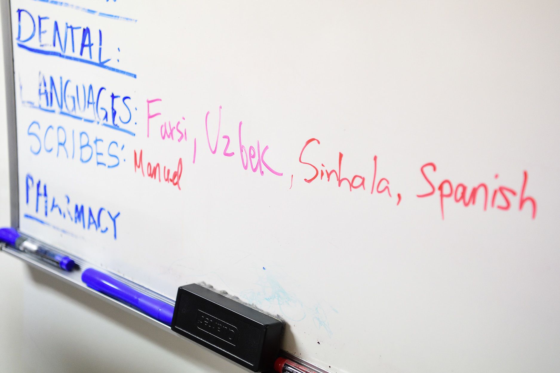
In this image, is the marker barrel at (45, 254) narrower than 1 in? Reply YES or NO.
YES.
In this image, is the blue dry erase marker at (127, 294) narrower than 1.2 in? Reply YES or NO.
YES.
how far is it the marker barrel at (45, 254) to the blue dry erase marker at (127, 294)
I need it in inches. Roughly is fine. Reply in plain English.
In the real scene, the marker barrel at (45, 254) and the blue dry erase marker at (127, 294) are separated by 6 in, point to point.
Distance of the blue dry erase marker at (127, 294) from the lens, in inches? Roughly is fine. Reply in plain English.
From the viewpoint of this photo, the blue dry erase marker at (127, 294) is 28 in away.
